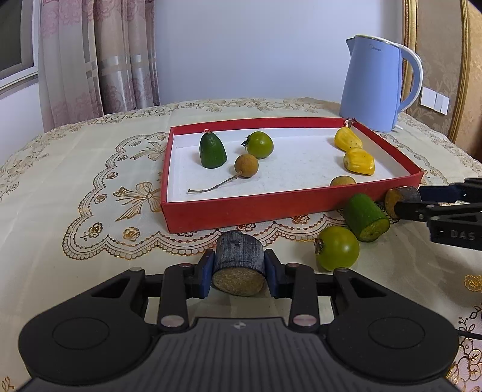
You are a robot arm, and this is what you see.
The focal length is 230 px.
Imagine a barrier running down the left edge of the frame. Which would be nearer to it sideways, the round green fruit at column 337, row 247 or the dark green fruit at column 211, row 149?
the dark green fruit
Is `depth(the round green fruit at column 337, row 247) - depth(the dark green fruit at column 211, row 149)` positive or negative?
negative
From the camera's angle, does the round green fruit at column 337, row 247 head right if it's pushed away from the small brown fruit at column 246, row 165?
yes
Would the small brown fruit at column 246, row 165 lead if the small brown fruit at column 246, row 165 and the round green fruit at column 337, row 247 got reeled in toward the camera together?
no
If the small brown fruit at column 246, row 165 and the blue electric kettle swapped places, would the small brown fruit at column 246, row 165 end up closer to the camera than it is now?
no
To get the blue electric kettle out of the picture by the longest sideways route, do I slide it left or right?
left
